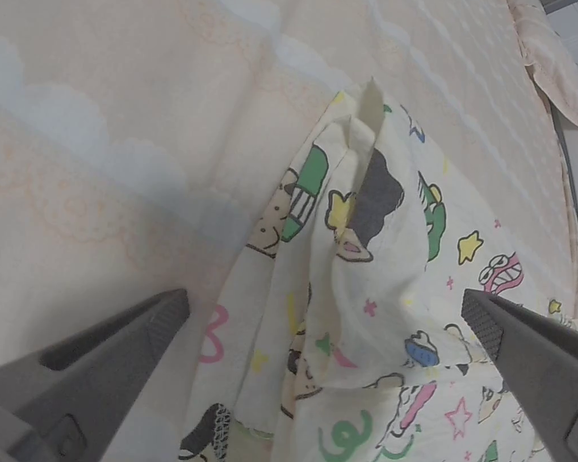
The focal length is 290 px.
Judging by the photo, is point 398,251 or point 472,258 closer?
point 398,251

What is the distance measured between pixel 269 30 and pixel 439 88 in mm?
147

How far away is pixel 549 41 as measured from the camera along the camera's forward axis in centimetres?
44.2

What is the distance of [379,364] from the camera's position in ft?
0.292

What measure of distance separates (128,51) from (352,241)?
98mm

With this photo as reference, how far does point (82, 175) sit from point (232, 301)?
0.055 metres

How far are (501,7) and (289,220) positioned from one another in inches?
31.00

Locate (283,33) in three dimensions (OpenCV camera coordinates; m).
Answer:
(-0.004, -0.081, 0.105)

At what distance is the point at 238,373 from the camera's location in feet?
0.295

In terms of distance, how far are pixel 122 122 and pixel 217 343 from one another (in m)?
0.069

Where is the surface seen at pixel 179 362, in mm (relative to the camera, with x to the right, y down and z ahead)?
(-31, 38, 81)

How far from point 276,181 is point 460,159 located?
16.0 cm

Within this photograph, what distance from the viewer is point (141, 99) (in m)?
0.076

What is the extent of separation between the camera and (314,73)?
0.113m

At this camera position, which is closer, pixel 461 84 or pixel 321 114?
pixel 321 114

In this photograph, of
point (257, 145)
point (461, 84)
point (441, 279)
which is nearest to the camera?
point (257, 145)

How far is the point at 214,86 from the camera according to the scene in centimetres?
8.9

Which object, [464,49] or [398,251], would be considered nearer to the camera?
[398,251]

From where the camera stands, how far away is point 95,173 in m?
0.070

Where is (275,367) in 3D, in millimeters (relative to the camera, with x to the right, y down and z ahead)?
(-5, 44, 94)

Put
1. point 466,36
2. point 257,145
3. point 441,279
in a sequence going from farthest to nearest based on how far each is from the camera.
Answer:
point 466,36 > point 441,279 > point 257,145

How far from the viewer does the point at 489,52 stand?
0.296 m

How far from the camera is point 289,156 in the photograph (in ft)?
0.346
